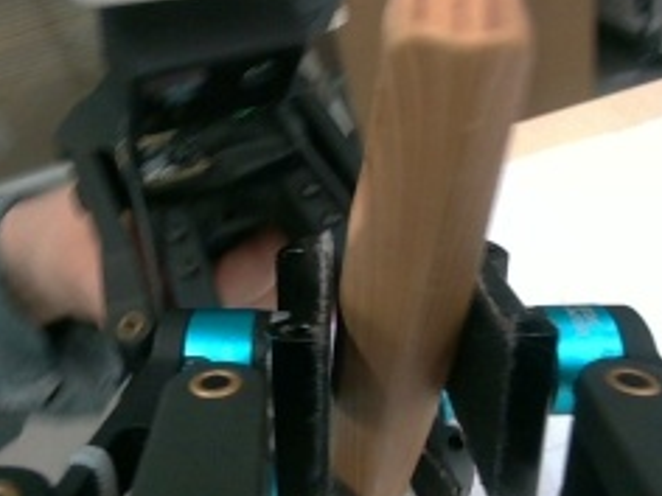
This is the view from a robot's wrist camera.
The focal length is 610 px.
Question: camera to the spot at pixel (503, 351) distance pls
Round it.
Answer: 0.08 metres

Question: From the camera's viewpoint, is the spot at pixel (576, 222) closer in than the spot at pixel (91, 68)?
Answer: Yep

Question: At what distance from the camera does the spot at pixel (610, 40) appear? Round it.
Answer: 2.15 metres

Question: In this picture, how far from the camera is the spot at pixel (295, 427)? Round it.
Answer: 0.08 metres

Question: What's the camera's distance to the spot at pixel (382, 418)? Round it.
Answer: 0.09 metres

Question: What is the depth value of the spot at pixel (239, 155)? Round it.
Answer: 0.17 metres

